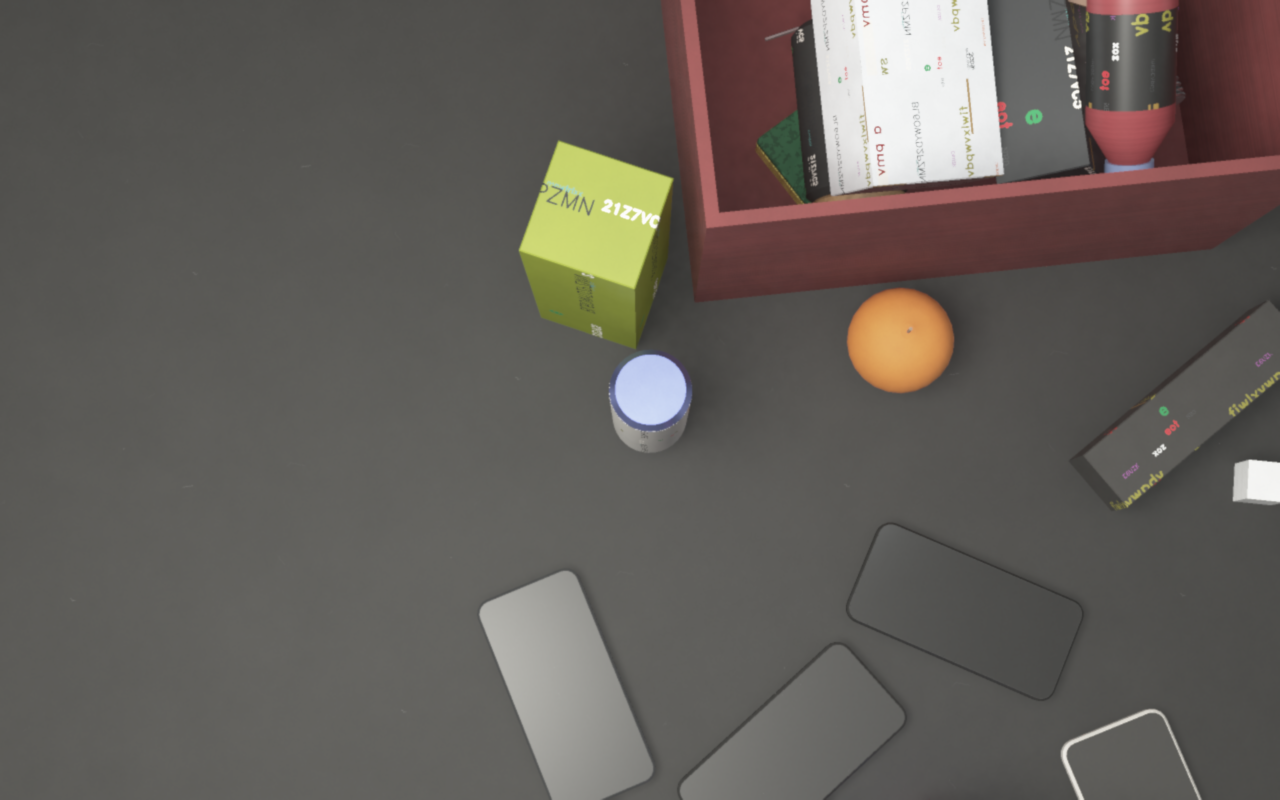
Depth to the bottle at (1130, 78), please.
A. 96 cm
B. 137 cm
A.
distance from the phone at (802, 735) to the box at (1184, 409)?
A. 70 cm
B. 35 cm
B.
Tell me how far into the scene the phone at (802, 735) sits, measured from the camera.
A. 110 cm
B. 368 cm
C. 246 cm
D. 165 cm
A.
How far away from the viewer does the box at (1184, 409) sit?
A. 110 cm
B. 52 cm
A.
